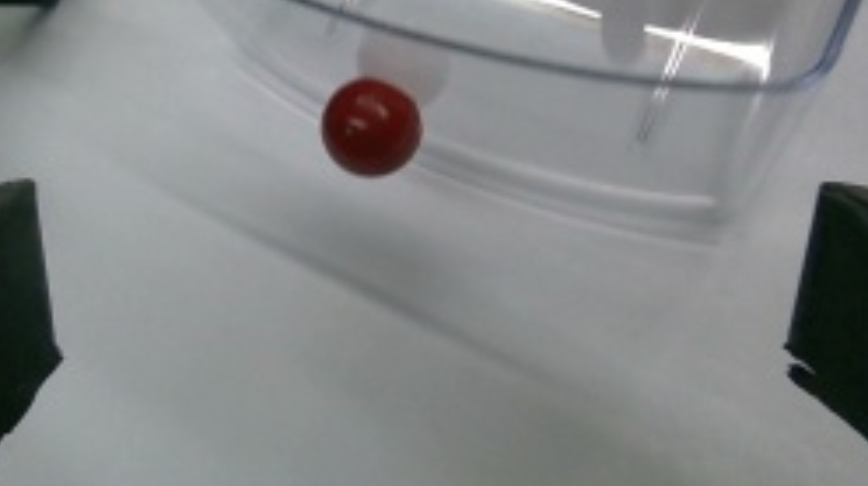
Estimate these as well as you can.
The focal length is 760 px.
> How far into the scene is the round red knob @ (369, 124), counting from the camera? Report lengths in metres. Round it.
Around 0.13 metres.
